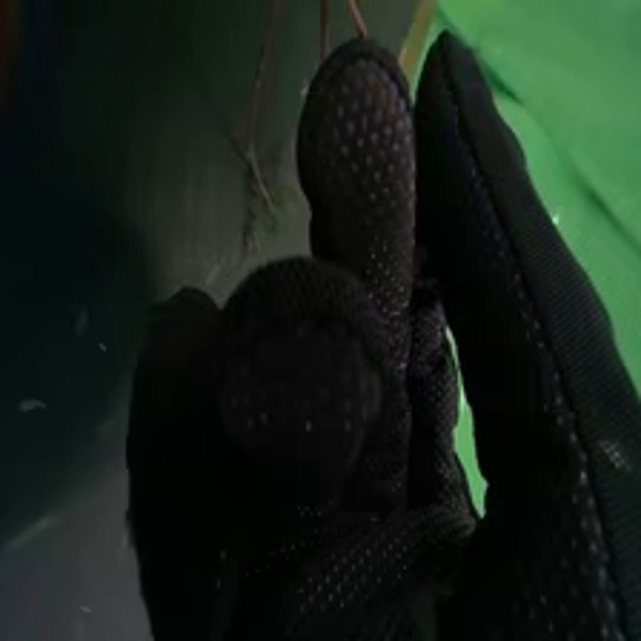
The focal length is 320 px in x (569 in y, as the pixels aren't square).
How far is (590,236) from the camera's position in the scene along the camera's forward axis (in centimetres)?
112.9

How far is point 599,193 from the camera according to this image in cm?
112.3

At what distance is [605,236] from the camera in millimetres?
1123

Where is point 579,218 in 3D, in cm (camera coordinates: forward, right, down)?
(113.4, 90.6, -19.8)

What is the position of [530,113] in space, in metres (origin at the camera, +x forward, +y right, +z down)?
(1.142, 0.738, -0.411)

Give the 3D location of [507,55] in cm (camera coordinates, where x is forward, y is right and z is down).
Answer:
(108.5, 62.4, -50.0)

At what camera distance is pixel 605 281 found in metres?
1.121

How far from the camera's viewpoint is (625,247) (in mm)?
1116

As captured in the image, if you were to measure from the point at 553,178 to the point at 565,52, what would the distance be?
0.771 ft

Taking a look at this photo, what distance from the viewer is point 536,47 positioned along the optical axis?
41.22 inches

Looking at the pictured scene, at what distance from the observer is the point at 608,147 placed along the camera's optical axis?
106.3 cm

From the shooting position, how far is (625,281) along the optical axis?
3.656 ft

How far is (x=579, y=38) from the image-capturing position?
0.998 metres

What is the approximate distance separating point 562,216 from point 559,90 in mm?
243
